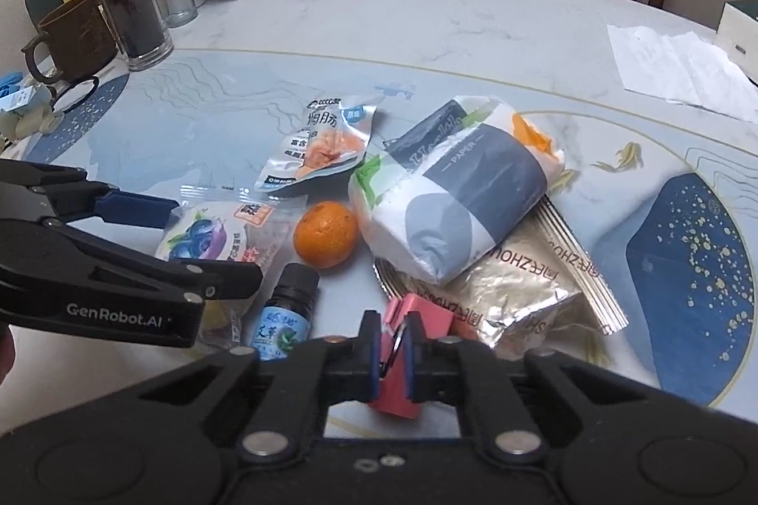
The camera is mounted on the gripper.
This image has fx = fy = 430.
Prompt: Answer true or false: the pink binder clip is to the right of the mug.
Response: true

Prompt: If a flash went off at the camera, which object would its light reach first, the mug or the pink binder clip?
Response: the pink binder clip

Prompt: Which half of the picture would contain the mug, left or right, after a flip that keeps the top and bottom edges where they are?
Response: right

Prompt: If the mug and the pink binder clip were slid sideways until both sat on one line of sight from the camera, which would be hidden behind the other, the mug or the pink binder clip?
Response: the mug

